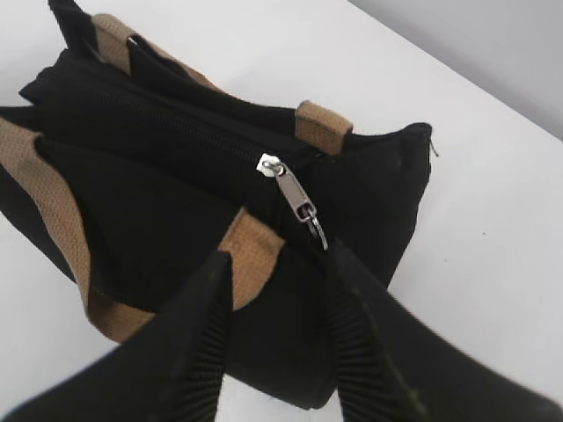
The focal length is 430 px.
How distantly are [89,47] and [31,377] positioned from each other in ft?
0.82

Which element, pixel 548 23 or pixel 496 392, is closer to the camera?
pixel 496 392

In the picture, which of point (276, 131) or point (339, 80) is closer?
point (276, 131)

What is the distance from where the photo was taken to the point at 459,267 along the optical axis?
13.52 inches

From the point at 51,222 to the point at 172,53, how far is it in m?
0.26

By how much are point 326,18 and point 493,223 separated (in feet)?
0.85

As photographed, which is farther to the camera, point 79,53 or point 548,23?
point 548,23

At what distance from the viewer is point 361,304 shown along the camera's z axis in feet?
0.29

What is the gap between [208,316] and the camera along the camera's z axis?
0.280ft

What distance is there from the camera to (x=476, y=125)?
391mm

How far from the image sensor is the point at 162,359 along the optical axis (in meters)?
0.07

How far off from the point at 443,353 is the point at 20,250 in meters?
0.38

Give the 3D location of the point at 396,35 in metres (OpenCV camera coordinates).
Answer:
(0.113, -0.161, 0.437)

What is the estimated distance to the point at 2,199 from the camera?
0.25m

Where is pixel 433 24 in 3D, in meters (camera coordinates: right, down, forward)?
(0.144, -0.164, 0.418)

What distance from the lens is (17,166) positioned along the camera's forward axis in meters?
0.21

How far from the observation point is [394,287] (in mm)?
340
